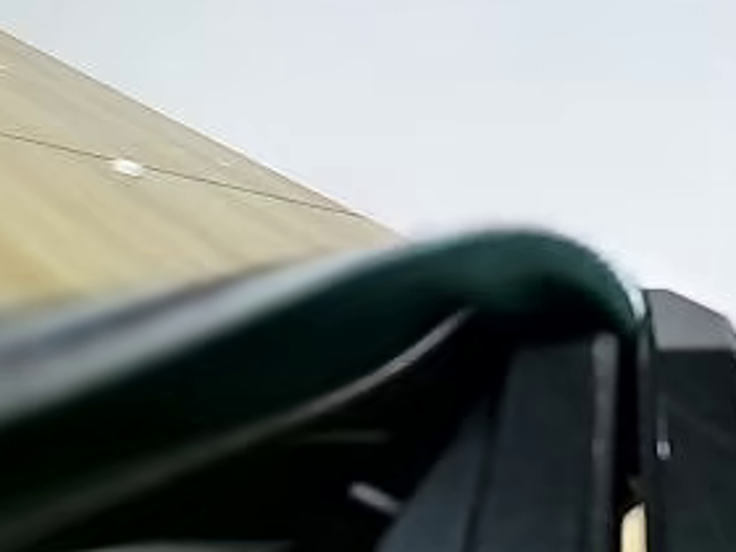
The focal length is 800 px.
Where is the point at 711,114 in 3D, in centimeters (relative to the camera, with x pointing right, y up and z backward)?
(30.9, 14.8, -67.8)

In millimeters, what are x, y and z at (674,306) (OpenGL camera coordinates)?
(30, -3, -75)

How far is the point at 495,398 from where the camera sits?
0.070 metres

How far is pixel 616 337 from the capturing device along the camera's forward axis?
0.244ft

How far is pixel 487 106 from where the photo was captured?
805 millimetres

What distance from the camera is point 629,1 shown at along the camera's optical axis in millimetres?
717

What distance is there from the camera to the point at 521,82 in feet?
2.564

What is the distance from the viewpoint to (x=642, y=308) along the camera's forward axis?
7.7cm

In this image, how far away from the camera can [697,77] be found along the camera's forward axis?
2.241 ft

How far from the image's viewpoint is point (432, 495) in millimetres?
65

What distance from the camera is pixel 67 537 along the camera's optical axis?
4.52 inches

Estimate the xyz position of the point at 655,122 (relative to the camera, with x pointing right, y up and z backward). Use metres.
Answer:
(0.266, 0.145, -0.708)
